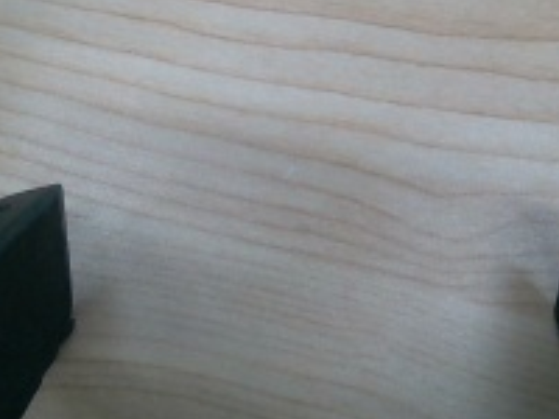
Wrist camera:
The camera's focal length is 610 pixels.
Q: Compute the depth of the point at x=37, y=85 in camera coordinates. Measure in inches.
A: 4.7 inches
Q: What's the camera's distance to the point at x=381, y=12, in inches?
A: 5.1 inches
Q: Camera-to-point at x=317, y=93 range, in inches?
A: 4.8 inches
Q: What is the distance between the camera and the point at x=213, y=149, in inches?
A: 4.5 inches
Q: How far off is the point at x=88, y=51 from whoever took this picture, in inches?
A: 4.9 inches
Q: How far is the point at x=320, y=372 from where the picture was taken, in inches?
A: 3.8 inches
